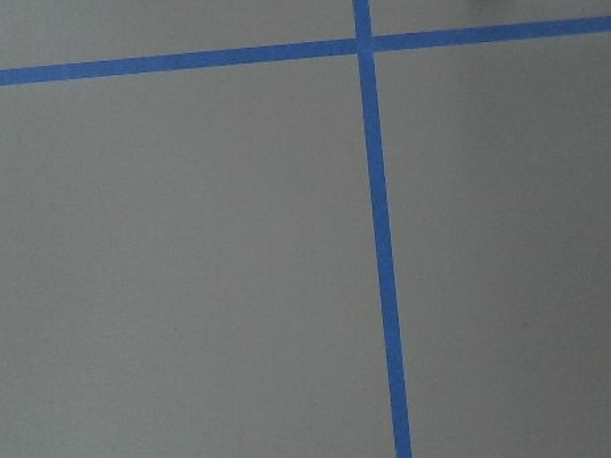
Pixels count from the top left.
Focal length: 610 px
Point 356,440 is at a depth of 38.1 cm.
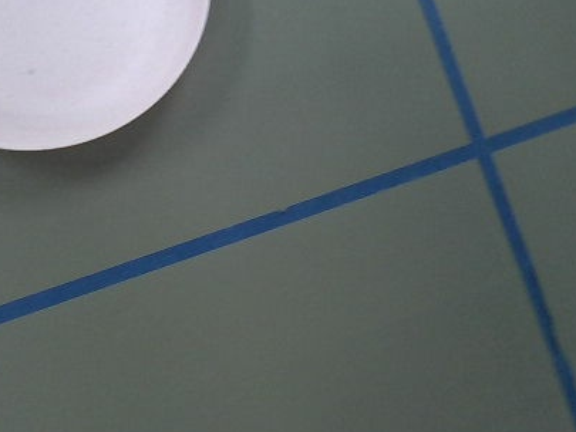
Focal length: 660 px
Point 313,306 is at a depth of 38.8 cm.
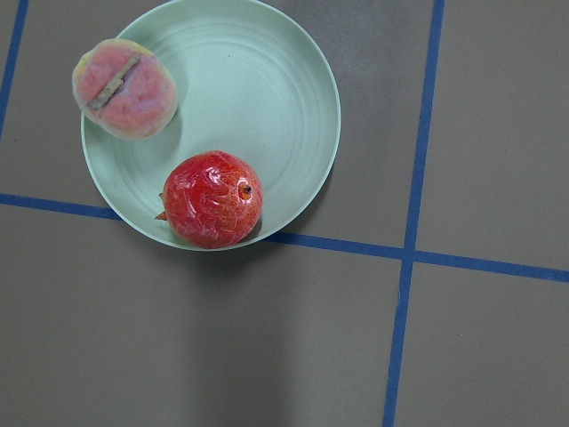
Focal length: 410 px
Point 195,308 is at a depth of 38.1 cm.
